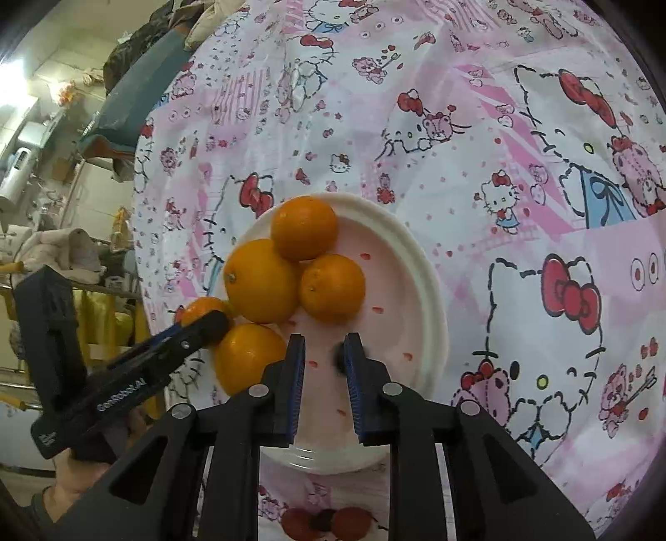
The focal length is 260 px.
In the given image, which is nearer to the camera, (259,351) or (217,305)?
(259,351)

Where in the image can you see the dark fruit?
[339,357]

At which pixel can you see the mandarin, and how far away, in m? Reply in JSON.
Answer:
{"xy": [200, 306], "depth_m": 0.187}

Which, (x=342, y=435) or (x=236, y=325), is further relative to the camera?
(x=236, y=325)

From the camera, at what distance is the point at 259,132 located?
25.2cm

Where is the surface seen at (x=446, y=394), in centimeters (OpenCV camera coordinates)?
(7.2, 6.8, 12.6)

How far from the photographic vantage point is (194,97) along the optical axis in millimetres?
296

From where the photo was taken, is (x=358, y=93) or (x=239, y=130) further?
(x=239, y=130)

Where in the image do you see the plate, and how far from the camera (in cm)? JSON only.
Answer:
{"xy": [429, 312], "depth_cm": 12.5}

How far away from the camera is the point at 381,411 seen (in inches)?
2.75

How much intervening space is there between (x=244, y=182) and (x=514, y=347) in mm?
270

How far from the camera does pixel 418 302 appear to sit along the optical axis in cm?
13.4

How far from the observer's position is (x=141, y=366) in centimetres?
10.3

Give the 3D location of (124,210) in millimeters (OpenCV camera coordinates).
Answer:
(-1583, -531, 1546)

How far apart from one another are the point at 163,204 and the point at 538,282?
1.396ft

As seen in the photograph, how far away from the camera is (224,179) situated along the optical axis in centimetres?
26.5

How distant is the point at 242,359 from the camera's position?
0.159 metres

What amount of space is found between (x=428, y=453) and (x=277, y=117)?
0.991 feet

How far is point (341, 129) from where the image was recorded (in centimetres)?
18.5

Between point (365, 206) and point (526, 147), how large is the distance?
11.8cm
